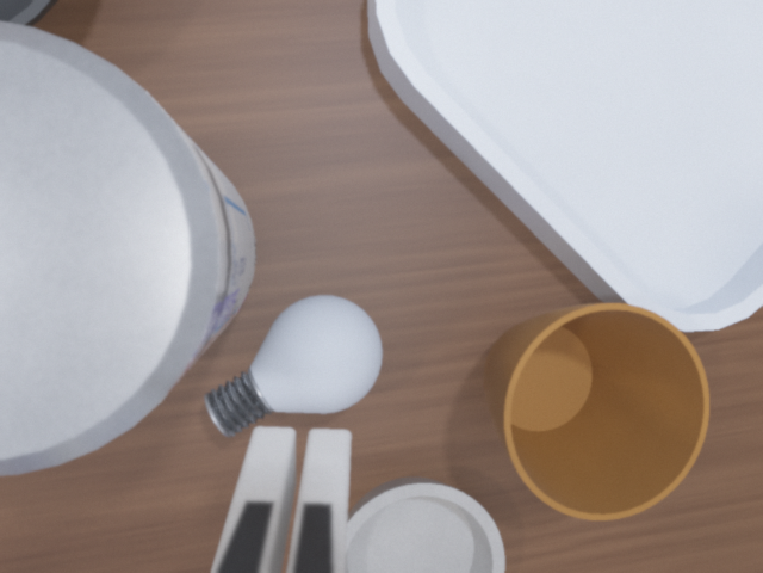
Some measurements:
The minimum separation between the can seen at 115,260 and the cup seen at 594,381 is 8 centimetres.
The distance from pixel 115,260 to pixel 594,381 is 18 centimetres.
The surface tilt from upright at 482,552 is 14 deg.
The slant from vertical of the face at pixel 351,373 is 65 deg.
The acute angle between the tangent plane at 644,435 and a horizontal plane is 79 deg.
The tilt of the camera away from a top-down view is 9 deg.
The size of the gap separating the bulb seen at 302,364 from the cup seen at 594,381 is 4 centimetres.
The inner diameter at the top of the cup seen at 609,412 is 6 centimetres.
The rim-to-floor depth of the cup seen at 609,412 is 5 centimetres.
